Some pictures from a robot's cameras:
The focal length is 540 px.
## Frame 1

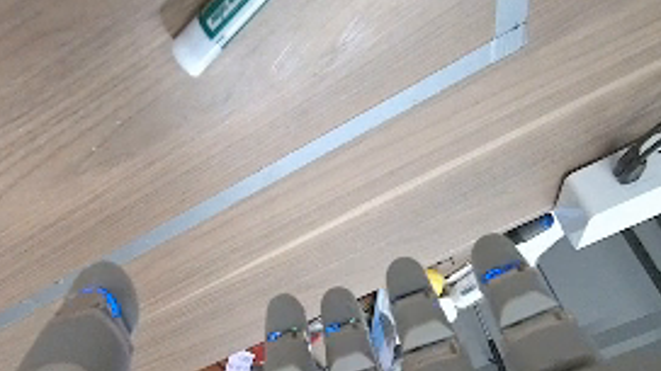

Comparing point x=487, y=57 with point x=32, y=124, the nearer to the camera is point x=32, y=124.
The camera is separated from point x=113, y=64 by 10.4 inches.
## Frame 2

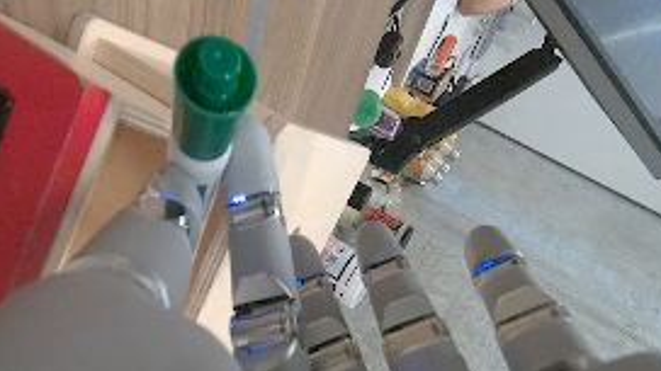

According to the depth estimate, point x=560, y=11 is 25.9 inches from the camera.
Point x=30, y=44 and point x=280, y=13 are 10.9 inches apart.
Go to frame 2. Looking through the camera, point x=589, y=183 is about 92.2 inches away.
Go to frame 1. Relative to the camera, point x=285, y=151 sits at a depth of 14.4 inches.
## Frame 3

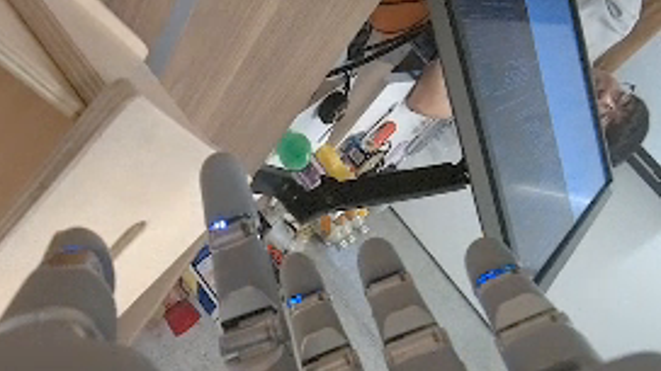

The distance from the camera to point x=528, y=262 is 27.1 inches.
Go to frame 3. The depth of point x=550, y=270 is 30.2 inches.
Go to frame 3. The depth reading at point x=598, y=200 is 43.7 inches.
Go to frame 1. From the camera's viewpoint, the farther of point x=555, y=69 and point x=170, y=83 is point x=555, y=69.
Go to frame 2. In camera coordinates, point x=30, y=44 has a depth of 5.6 inches.
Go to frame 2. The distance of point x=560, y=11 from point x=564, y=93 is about 66.6 inches.
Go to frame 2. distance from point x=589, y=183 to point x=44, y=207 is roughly 96.1 inches
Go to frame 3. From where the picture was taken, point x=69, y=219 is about 7.6 inches away.
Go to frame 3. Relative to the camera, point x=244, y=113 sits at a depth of 20.4 inches.
